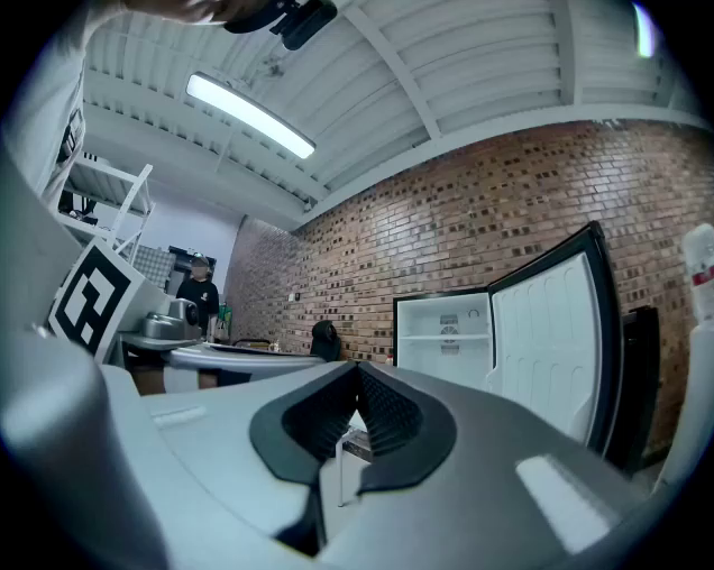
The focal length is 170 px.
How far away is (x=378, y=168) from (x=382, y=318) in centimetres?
151.7

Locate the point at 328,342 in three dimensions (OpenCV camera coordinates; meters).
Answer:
(-0.225, 0.454, 1.279)

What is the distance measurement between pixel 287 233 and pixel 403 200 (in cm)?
195.1

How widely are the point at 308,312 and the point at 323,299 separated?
0.273 meters

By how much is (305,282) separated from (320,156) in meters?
1.496

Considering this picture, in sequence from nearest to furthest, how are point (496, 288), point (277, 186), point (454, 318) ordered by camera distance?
point (496, 288)
point (454, 318)
point (277, 186)

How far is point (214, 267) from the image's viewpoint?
404.2cm

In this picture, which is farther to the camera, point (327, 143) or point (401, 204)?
point (327, 143)

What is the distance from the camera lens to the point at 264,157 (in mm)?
1543

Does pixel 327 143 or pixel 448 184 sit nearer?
pixel 448 184

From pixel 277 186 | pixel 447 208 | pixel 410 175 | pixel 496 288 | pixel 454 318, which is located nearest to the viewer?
pixel 496 288

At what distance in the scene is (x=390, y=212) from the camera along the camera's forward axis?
4.422 ft

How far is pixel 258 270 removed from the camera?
119.95 inches

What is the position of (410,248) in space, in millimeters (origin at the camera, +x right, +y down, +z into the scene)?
(384, -262, 1166)

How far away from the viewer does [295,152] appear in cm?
120.6

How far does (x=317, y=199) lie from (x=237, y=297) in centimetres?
333.6

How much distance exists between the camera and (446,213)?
40.66 inches

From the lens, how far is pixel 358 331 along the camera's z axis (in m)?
1.287

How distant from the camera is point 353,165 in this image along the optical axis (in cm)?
179.5

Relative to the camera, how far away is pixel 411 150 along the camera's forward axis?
1.339 m

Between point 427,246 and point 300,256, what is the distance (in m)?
1.584

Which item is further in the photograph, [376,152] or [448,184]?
[376,152]

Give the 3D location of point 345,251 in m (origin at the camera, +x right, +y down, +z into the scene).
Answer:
(-0.113, -0.317, 1.588)
